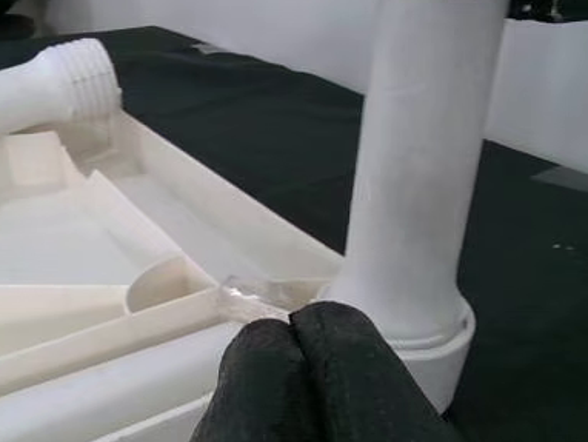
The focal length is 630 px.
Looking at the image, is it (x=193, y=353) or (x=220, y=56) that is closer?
(x=193, y=353)

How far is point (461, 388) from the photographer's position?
0.259m

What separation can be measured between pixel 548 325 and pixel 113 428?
213 millimetres

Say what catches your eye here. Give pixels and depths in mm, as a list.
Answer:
- socket (436, 353): 211 mm

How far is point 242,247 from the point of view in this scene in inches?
12.68

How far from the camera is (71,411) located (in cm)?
18.0

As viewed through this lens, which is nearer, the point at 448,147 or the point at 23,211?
the point at 448,147

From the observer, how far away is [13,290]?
0.721 feet

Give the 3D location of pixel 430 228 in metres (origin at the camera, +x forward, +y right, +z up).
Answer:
(0.199, 0.042, -0.003)

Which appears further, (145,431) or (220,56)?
(220,56)

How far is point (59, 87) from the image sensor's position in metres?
0.374

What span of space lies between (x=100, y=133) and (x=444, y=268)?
0.277 metres

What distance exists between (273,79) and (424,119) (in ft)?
1.650

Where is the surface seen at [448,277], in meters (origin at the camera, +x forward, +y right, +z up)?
(0.210, 0.051, -0.019)

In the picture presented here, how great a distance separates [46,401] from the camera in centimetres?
18.1

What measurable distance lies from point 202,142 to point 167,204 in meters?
0.136

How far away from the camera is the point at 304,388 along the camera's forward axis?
0.074m

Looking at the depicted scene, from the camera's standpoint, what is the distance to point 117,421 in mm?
184
